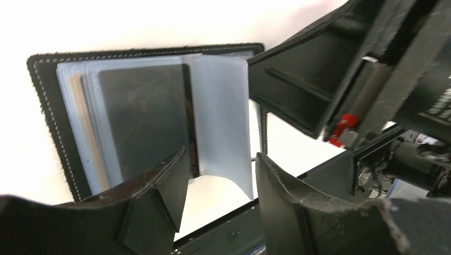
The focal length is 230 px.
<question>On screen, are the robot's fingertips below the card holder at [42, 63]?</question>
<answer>yes</answer>
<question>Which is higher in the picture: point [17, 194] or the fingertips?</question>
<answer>the fingertips</answer>
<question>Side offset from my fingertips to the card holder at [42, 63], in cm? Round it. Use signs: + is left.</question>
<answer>9</answer>
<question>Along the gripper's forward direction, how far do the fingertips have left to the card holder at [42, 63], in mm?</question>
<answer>22</answer>
